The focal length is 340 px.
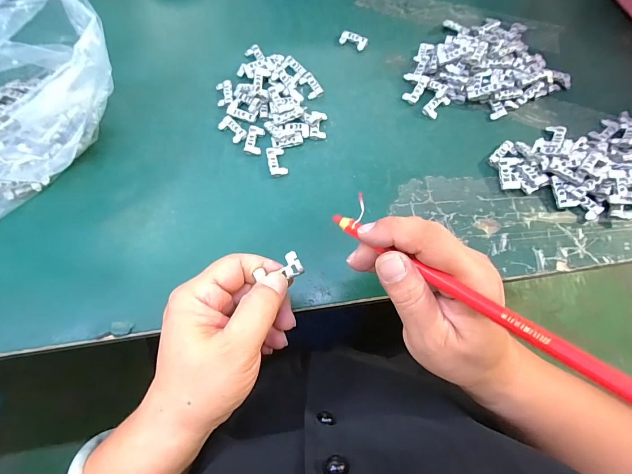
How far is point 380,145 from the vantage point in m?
0.327

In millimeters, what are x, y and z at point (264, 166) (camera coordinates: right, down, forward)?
(-50, -68, 323)

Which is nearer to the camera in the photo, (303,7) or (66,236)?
(66,236)

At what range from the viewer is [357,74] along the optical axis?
1.181ft

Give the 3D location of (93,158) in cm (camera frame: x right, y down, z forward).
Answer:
(-21.9, -7.7, 33.1)

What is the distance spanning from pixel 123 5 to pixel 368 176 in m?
0.371

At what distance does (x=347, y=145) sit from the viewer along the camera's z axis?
0.329 metres

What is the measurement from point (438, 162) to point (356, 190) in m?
0.086

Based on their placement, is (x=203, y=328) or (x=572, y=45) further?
(x=572, y=45)

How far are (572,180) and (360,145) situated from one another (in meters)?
0.191

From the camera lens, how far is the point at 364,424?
20.4 centimetres

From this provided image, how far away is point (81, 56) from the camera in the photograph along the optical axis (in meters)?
0.267

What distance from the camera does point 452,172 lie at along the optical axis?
31.8cm

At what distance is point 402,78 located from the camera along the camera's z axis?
0.359 m

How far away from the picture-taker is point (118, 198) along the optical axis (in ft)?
1.031

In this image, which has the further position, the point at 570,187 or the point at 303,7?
the point at 303,7

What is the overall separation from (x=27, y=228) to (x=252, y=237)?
8.13 inches

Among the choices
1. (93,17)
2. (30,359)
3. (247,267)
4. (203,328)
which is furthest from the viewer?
(30,359)

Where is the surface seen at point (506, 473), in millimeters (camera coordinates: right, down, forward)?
(90, 111, 158)

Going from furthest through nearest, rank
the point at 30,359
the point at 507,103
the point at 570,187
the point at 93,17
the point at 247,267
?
the point at 30,359 > the point at 507,103 > the point at 570,187 > the point at 93,17 > the point at 247,267

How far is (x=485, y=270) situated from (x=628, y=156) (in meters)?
0.257

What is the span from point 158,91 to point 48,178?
0.137 metres

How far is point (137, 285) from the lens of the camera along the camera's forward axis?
290 mm
